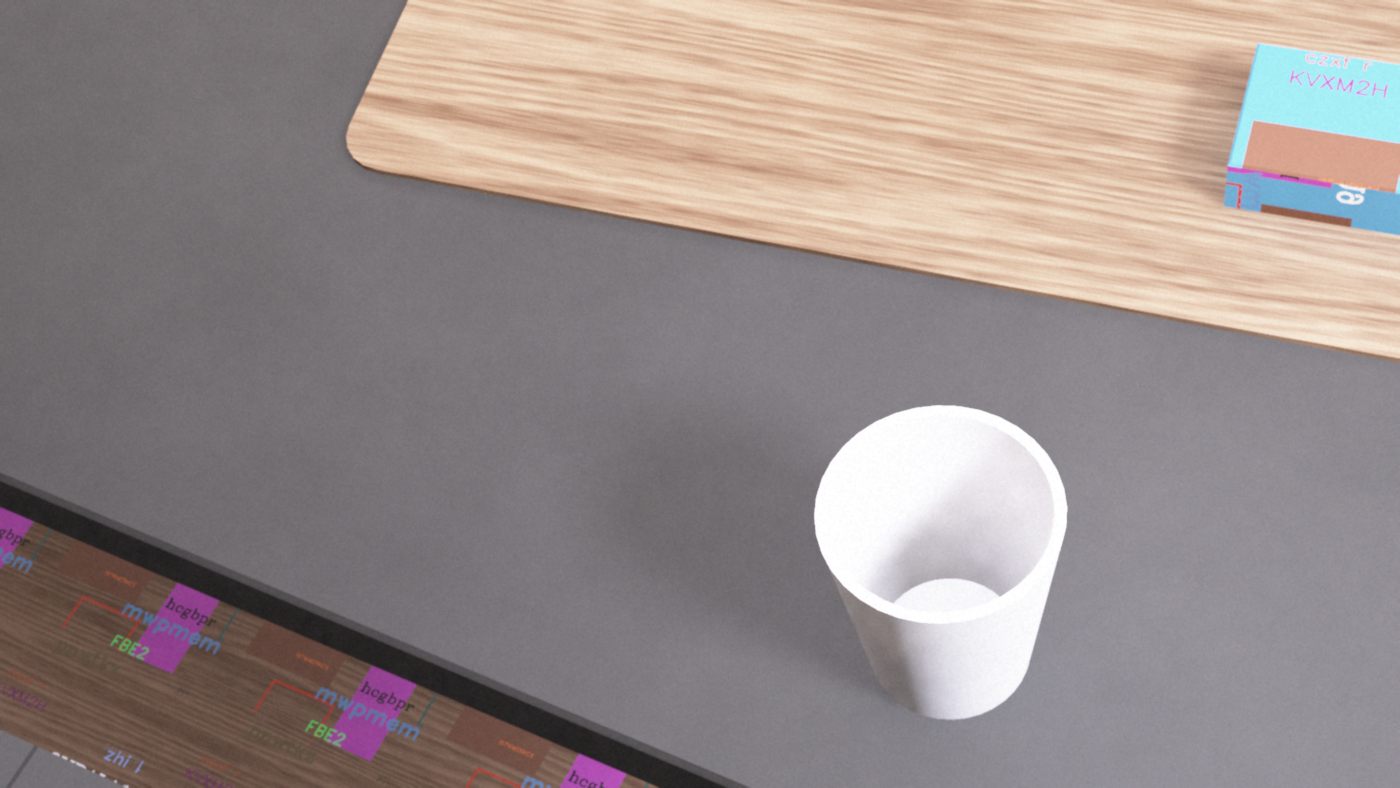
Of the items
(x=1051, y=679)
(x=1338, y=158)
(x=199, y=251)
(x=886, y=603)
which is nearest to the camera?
(x=886, y=603)

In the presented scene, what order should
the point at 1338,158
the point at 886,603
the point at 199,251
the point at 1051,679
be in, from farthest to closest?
the point at 199,251 → the point at 1338,158 → the point at 1051,679 → the point at 886,603

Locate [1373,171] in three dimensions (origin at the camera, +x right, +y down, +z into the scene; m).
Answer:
(0.211, -0.070, 0.807)

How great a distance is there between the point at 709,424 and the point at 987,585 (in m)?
0.107

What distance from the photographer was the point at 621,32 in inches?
35.60

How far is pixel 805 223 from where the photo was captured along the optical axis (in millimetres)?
850

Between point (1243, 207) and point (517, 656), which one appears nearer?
point (517, 656)

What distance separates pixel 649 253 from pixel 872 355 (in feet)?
0.281

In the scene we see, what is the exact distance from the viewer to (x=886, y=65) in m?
0.882

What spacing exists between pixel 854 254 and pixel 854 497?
141mm

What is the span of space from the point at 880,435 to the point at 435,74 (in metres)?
0.268

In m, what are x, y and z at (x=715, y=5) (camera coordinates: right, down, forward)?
(0.005, -0.137, 0.906)

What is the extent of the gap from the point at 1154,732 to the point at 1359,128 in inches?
8.34

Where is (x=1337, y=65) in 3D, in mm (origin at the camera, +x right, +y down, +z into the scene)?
(206, -106, 831)

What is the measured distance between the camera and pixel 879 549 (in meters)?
0.746

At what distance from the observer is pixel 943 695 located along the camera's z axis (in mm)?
731

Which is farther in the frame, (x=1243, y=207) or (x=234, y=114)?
(x=234, y=114)

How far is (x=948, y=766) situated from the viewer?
741mm

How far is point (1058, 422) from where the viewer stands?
0.800 meters

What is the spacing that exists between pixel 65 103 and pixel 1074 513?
15.45 inches

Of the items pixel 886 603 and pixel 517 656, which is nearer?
pixel 886 603

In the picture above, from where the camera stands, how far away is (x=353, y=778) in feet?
5.720

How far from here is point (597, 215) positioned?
2.836 feet
